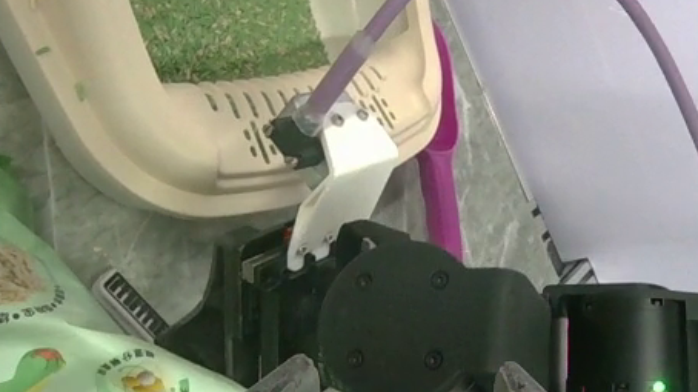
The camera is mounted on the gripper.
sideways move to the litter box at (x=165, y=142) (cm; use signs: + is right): -12.2
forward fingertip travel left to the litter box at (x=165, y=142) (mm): 171
